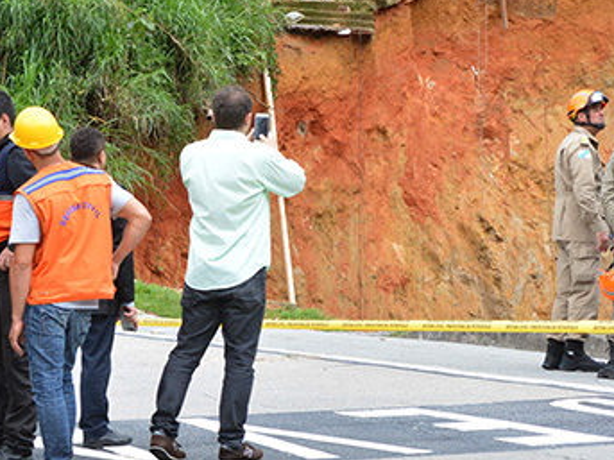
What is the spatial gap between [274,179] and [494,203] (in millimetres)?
15818

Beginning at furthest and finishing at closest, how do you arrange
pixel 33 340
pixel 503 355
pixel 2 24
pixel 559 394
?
pixel 2 24, pixel 503 355, pixel 559 394, pixel 33 340

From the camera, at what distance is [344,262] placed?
2239 centimetres

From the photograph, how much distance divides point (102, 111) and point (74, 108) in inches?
21.2

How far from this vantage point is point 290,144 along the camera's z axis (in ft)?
73.8

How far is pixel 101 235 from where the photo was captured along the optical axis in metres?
7.10

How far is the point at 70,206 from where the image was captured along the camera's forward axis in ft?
22.8

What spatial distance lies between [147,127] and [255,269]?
507 inches

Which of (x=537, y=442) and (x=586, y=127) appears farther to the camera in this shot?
(x=586, y=127)

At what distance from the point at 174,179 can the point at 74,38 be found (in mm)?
2778

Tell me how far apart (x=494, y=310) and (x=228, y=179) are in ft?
50.6

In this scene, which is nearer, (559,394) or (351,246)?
(559,394)

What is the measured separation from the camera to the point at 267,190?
7536 millimetres

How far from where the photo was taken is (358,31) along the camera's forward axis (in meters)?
22.8

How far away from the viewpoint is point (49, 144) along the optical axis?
6.99 meters

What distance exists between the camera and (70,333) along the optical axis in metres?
7.06

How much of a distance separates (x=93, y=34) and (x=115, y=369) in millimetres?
9003

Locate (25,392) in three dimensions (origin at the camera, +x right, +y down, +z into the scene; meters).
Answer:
(-1.43, 0.83, 7.27)

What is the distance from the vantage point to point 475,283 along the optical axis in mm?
22708

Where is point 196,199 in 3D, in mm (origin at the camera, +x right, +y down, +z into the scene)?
(-590, -162, 7569)

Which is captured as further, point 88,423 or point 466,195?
point 466,195

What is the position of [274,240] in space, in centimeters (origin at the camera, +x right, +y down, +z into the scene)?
(-49, 16, 2168)

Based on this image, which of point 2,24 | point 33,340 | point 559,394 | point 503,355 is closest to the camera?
point 33,340
